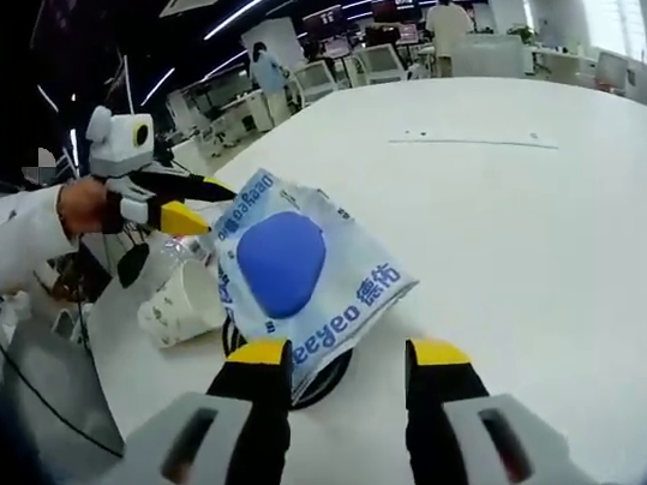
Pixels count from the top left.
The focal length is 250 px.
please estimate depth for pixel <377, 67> 207.5 cm
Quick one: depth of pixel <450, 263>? 19.0 cm
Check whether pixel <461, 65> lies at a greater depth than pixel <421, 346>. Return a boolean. true
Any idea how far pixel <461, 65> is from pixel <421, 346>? 158.6 cm
